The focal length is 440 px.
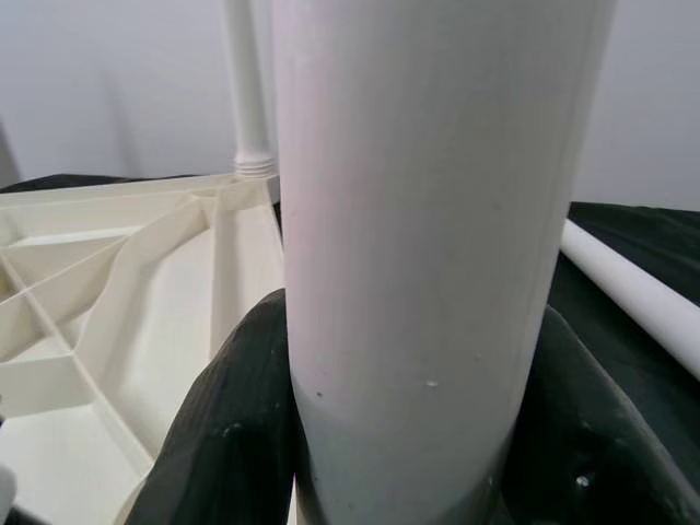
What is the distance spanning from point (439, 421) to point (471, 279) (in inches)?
0.74

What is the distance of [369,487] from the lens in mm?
60

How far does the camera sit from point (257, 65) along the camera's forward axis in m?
0.485

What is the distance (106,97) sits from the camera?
56.8 cm

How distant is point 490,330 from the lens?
54 millimetres

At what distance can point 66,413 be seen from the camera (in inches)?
10.66

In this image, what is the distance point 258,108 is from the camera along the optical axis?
1.626 ft

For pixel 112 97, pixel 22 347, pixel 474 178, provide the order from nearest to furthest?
pixel 474 178, pixel 22 347, pixel 112 97

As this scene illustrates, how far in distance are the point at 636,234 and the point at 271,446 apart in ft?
1.799

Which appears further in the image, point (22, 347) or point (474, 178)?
point (22, 347)

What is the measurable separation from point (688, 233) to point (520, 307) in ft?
1.828

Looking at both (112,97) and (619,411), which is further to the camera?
(112,97)

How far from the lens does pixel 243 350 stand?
6.3cm

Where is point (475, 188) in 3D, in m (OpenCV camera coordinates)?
(0.015, -0.008, 0.051)

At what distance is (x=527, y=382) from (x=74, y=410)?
297 millimetres

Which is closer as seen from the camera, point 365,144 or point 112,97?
point 365,144

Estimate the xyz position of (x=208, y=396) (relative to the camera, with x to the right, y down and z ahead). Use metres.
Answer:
(-0.018, 0.018, 0.058)

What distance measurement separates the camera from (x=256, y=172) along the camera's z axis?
50.4 cm

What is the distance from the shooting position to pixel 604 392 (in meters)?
0.057

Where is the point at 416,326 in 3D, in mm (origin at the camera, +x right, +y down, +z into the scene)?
(8, 8, 53)

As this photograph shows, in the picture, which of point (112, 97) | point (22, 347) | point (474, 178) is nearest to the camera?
point (474, 178)

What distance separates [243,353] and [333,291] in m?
0.018

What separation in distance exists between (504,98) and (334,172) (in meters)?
0.021
